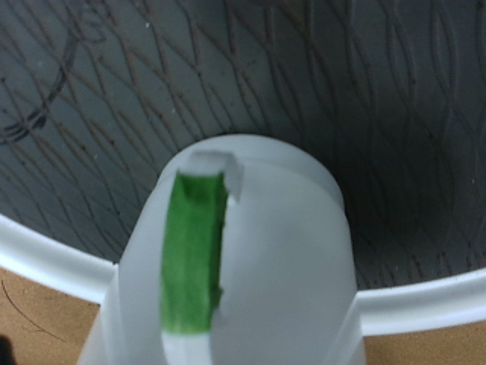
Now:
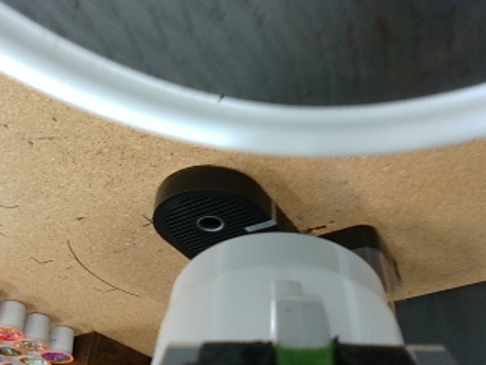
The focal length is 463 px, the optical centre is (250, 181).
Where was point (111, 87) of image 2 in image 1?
[17, 247]
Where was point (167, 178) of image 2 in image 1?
hidden
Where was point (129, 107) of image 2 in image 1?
[30, 264]
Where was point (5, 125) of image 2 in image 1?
out of view
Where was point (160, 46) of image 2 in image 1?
[64, 223]
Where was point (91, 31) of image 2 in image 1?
[7, 205]
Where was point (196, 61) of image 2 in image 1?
[94, 237]
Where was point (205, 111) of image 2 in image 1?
[97, 273]
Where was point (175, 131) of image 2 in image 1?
[67, 287]
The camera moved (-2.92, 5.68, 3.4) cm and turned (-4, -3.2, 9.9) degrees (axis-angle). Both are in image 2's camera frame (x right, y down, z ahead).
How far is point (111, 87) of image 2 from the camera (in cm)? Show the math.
Same point in image 1: (17, 247)
Lens distortion: small
With the camera's turn undone = (17, 247) rotated by (4, 3.2, -9.9) degrees = (62, 249)
Parallax in y = 249 - 87 = 162 px
Pixels from centre = 249 - 181 = 68 px
Depth = (focal length · move down - pixels from centre · move ahead) / parallax = (463 · 5.68 - 68 · 3.4) / 162 = (2629.84 - 231.2) / 162 = 2398.64 / 162 = 14.8 cm
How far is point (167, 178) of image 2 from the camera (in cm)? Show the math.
Same point in image 1: hidden, so can't triangulate
Estimated depth ≈ 46.3 cm
